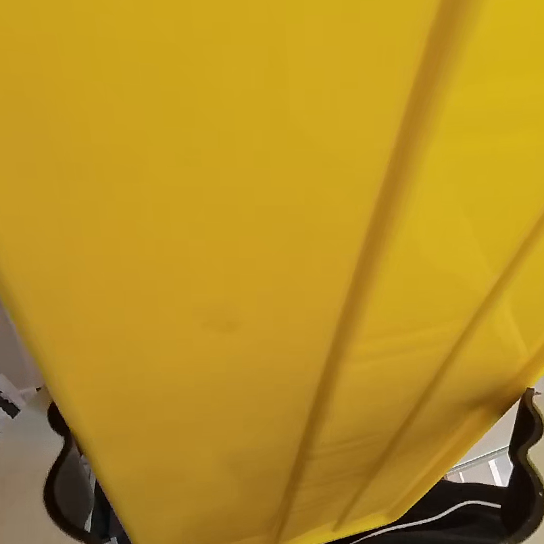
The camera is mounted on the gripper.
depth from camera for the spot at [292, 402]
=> 0.112 m
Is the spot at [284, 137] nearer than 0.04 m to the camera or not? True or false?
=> false
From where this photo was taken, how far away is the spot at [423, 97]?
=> 0.077 m
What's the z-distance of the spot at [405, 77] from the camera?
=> 0.075 m
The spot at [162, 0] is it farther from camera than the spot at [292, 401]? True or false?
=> false
